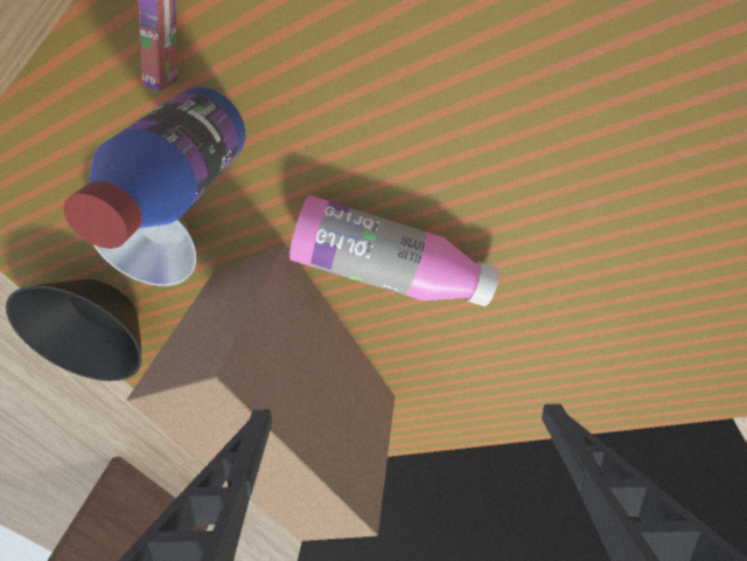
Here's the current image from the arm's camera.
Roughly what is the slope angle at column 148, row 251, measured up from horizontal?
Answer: 54°
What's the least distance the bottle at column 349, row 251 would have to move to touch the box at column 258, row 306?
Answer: 18 mm
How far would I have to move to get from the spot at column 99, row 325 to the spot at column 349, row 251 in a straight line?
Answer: 315 mm
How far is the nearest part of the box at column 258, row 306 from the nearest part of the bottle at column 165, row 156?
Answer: 76 mm
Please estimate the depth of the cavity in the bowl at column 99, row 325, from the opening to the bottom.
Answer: 41 mm
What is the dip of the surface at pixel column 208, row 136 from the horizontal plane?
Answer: 90°
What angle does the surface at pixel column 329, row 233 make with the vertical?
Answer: 48°
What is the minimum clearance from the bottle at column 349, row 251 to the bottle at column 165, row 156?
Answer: 55 mm
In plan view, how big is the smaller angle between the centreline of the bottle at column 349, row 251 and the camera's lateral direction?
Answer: 15°
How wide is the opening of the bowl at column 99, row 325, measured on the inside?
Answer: 118 mm
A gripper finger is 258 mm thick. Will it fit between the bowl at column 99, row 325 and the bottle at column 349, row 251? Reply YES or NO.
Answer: NO
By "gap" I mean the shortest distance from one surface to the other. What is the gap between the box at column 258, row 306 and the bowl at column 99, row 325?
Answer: 80 mm
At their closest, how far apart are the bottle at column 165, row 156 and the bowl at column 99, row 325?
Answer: 156 mm
